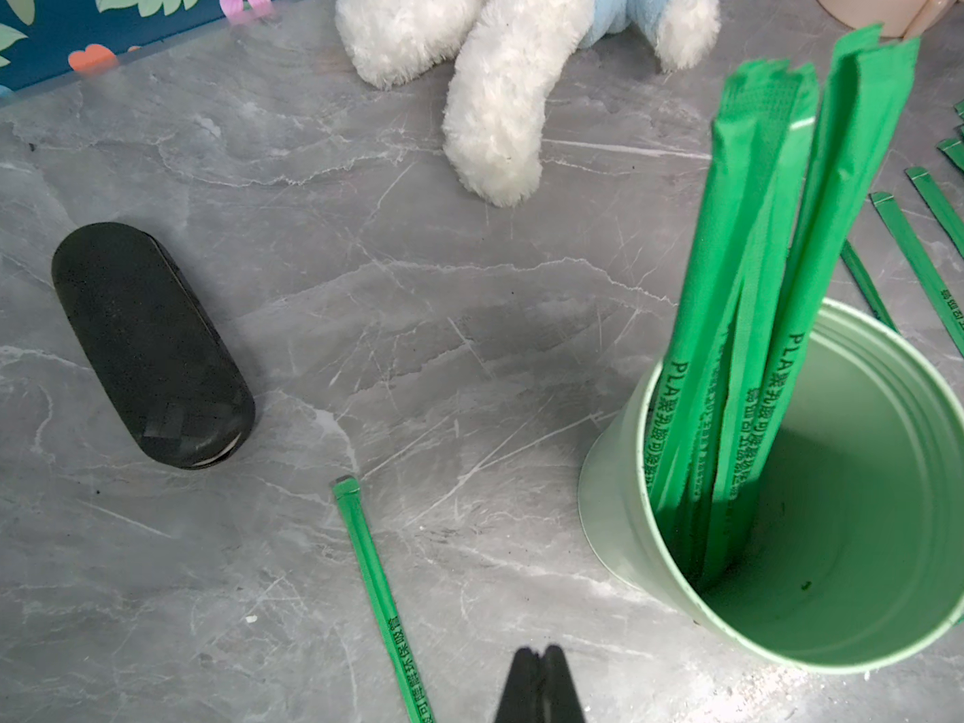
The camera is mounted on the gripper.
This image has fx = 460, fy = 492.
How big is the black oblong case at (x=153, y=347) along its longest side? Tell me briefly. close to 16.7 cm
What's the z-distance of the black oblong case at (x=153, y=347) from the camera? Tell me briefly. Estimated at 25.8 cm.
